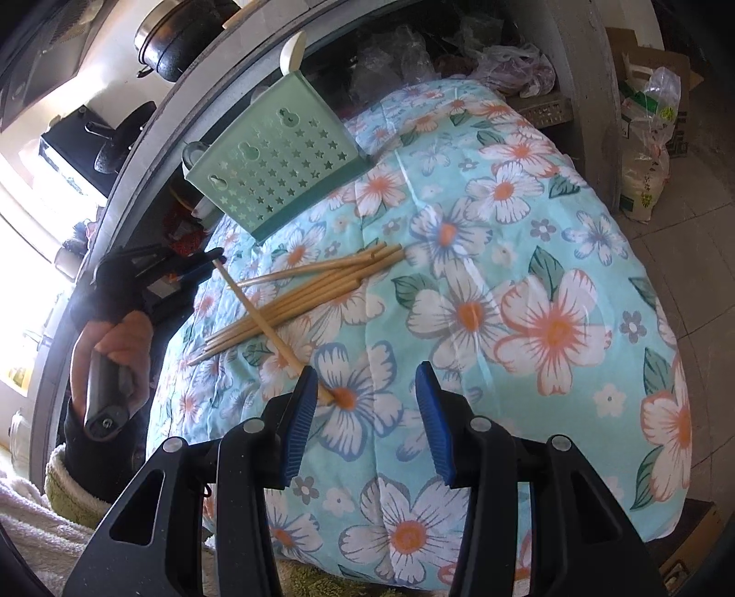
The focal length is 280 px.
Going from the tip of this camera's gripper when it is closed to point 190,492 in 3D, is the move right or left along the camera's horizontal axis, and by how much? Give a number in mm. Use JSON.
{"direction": "left", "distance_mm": 49}

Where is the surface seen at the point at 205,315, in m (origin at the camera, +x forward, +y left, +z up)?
(0.332, 0.210, -0.016)

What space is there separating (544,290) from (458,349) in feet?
0.19

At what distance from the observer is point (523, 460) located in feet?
0.21

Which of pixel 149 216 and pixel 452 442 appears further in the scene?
pixel 149 216

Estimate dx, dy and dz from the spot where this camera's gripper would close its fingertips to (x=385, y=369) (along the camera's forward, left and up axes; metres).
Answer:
(0.025, -0.011, 0.000)

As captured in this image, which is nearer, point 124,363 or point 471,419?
point 471,419

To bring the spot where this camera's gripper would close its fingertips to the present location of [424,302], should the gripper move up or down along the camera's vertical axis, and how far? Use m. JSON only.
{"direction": "up", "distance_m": 0.037}

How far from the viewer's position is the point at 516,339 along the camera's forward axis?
0.424 ft

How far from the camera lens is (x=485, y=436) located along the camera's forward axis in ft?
0.23

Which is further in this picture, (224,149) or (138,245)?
(138,245)

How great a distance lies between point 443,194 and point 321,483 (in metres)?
0.22

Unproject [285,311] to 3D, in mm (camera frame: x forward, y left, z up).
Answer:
(222, 63, -7)

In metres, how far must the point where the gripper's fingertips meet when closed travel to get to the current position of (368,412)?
0.03

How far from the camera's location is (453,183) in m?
0.21

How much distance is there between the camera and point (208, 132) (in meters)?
0.47

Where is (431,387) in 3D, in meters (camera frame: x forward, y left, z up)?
(0.098, -0.025, -0.031)

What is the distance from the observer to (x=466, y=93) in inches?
10.88

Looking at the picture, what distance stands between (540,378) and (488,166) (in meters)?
0.17

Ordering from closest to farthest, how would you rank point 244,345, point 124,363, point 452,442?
point 452,442
point 124,363
point 244,345

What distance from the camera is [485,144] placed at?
0.682 ft

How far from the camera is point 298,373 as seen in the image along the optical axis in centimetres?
18.1

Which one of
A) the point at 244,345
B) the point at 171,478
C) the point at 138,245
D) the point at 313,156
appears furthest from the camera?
the point at 138,245

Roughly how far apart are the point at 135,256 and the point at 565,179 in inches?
14.55

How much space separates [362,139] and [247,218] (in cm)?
18.1

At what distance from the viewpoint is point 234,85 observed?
1.100 ft

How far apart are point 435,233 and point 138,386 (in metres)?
0.26
